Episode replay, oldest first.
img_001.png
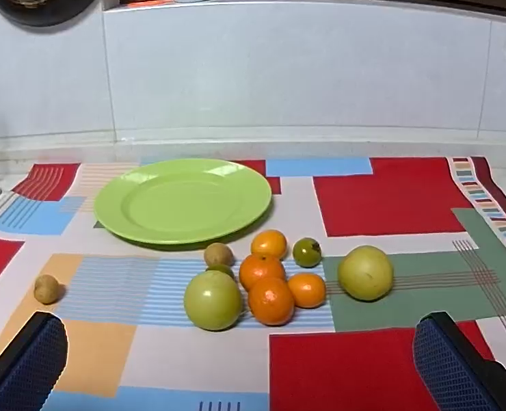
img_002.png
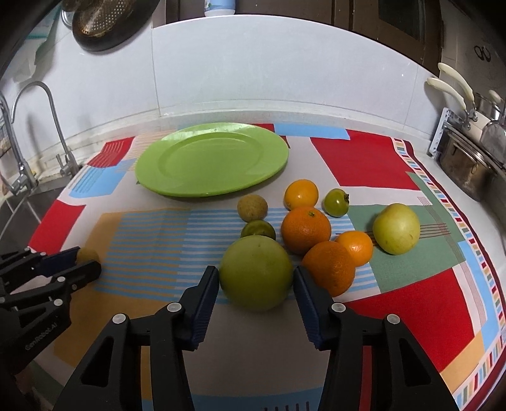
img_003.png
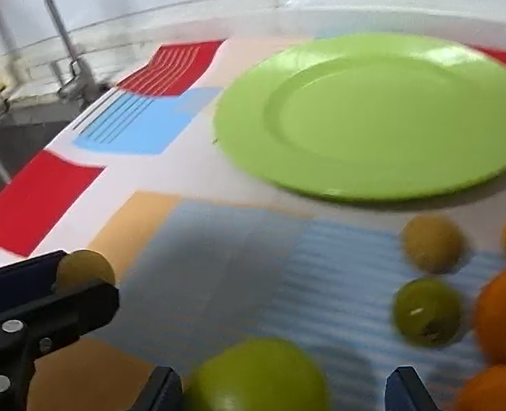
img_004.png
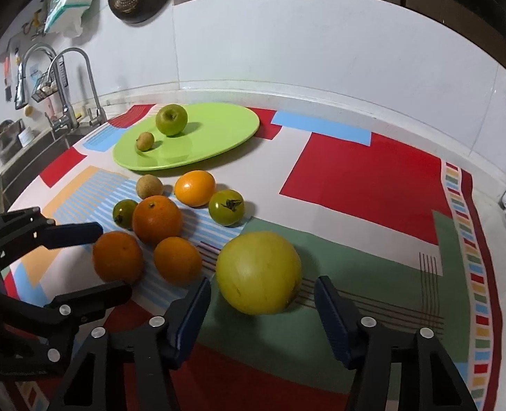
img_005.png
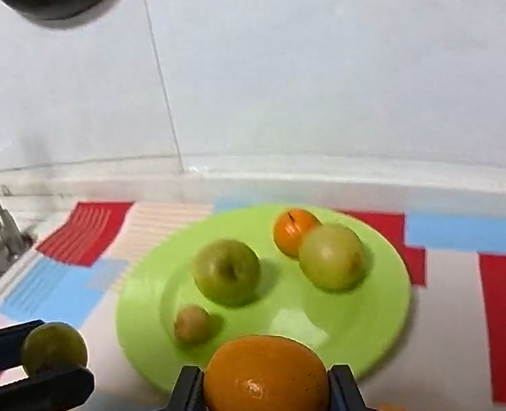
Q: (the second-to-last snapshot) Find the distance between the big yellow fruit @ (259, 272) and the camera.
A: The camera is 100 mm from the big yellow fruit @ (259, 272).
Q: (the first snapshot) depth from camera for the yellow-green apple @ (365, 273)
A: I'd say 351 mm.
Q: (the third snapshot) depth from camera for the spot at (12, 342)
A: Close to 103 mm.
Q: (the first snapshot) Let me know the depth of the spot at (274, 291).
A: Somewhere near 336 mm.
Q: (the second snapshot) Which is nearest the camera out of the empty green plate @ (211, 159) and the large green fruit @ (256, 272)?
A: The nearer one is the large green fruit.
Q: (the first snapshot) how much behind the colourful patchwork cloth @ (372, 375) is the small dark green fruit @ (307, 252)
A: 113 mm, approximately.
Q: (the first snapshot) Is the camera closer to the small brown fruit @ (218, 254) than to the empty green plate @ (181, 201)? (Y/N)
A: Y
